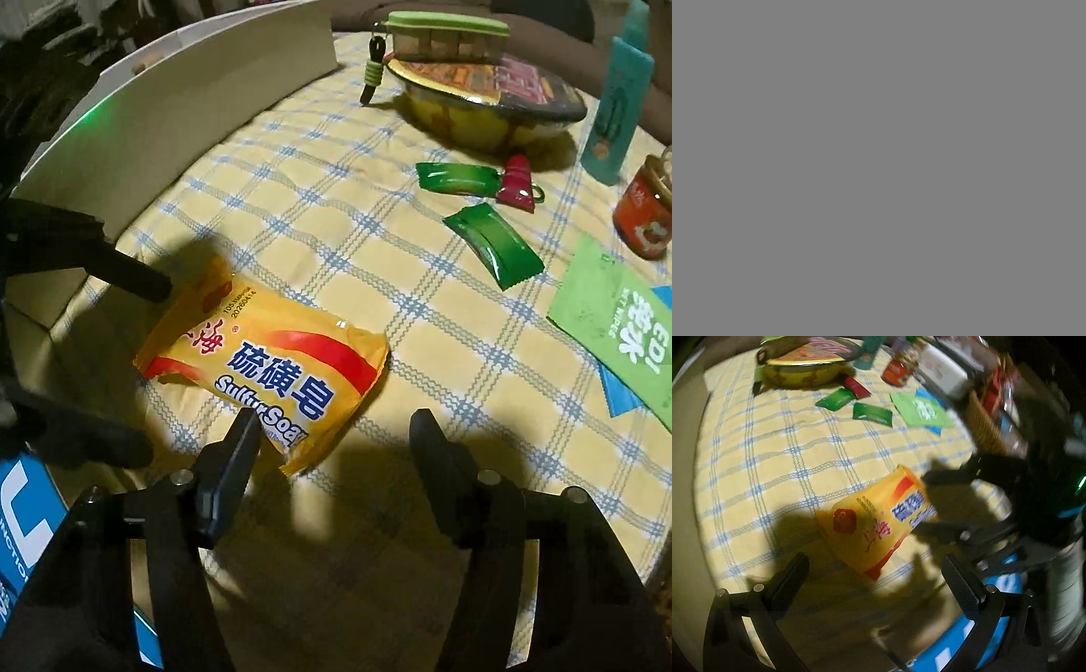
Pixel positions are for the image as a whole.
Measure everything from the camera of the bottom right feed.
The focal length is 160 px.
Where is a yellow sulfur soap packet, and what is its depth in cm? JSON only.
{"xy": [879, 522], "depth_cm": 12.4}
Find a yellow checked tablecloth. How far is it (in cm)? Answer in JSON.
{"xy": [775, 460], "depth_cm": 12.5}
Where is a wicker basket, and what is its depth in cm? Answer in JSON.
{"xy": [988, 421], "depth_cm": 19.6}
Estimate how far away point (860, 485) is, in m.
0.151
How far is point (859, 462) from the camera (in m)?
0.158
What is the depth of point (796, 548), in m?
0.115
